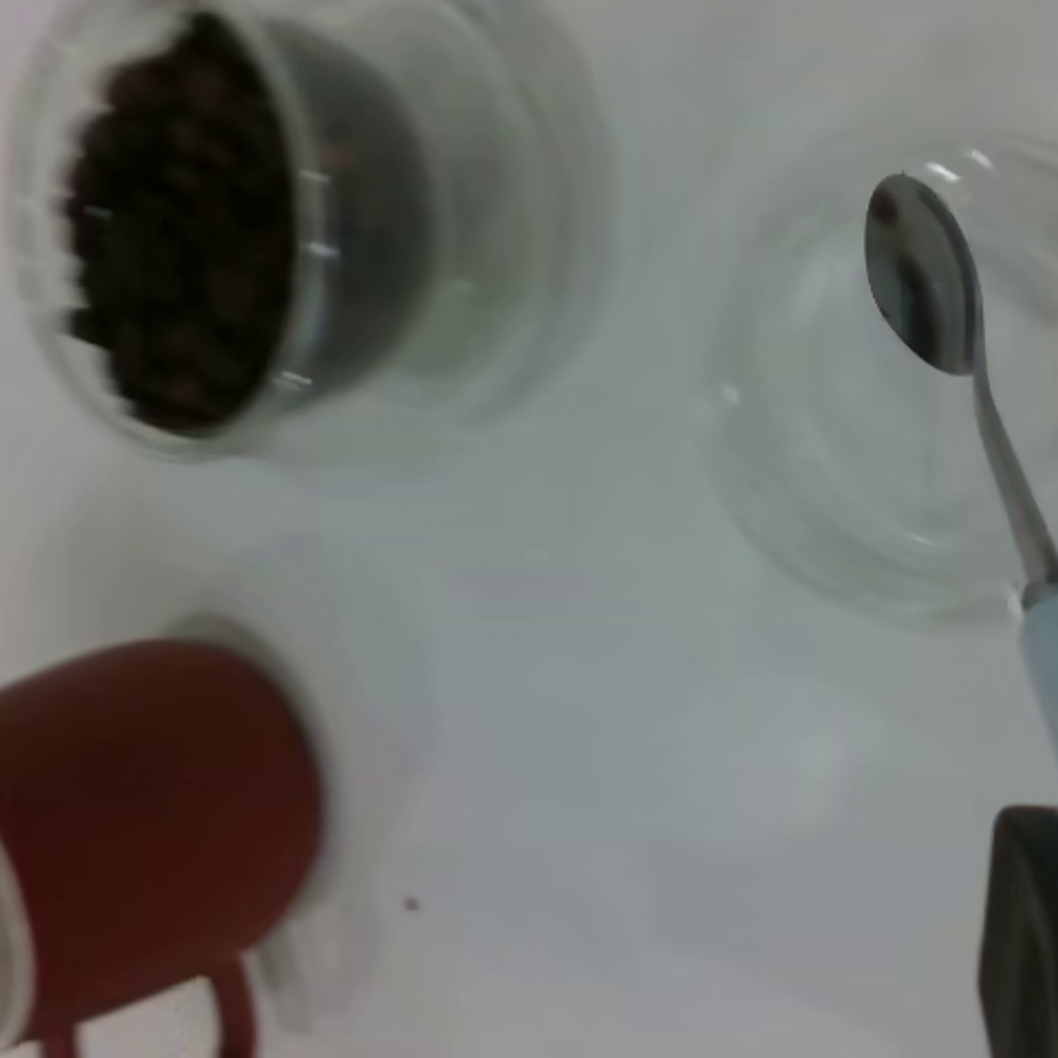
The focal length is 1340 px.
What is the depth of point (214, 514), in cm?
37.3
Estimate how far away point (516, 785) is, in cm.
32.4
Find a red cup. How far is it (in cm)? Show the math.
Position in the image: (117, 810)
Opposite edges: (117, 649), (117, 1006)
Span in the image = 1006 - 649 = 357 px
True span ≈ 9.0 cm
Depth = focal length * true span / span in the image = 1340 * 9.0 / 357 = 33.8 cm
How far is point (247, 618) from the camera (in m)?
0.373
